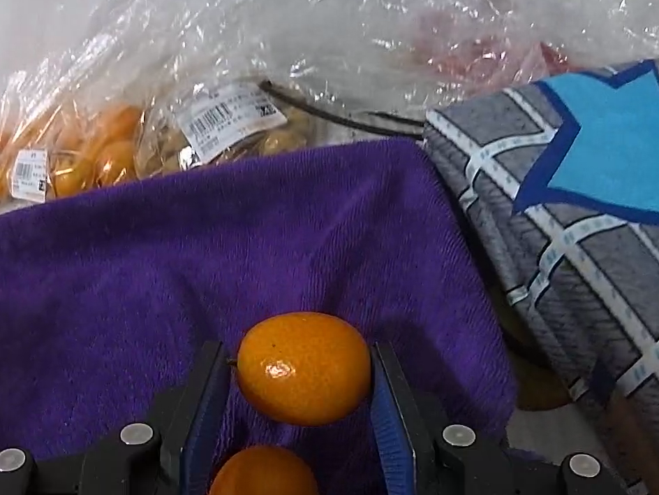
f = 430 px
Which way should a virtual pan shift the view, left or right, so that the grey checked cloth at (617, 290) drifts toward the edge? -> left
After exchanging the two side halves of this picture, would the right half contain the part of the grey checked cloth at (617, 290)? -> no
